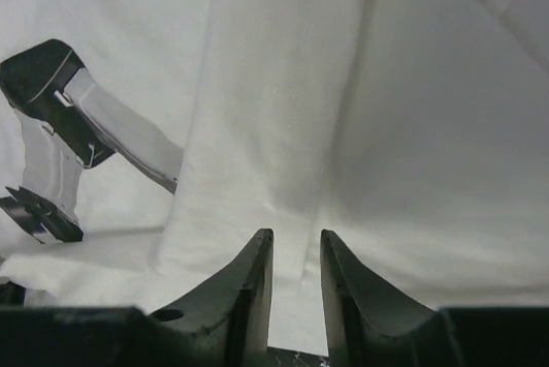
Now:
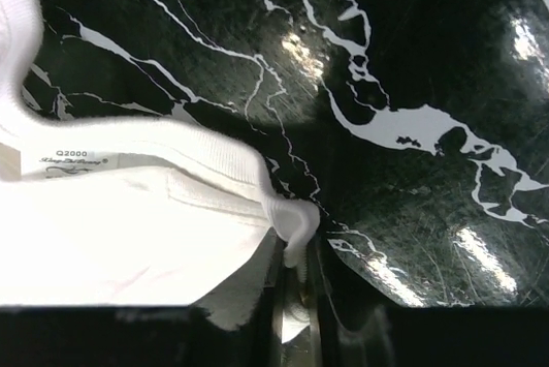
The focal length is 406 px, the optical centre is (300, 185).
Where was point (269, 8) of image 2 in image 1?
out of view
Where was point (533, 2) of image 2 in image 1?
out of view
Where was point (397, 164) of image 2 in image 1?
out of view
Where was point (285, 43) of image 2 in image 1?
out of view
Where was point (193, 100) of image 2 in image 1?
out of view
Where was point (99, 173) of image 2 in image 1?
out of view
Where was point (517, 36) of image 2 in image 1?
out of view
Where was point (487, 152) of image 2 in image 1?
out of view
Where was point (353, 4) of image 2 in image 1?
out of view
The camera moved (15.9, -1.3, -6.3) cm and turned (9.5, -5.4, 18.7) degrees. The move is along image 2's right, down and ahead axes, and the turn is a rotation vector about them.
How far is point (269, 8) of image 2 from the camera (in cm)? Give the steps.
Match in image 1: out of view, so can't triangulate
Estimated depth: about 10.1 cm
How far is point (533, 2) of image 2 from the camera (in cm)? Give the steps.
Match in image 1: out of view, so can't triangulate
Estimated depth: about 8.5 cm
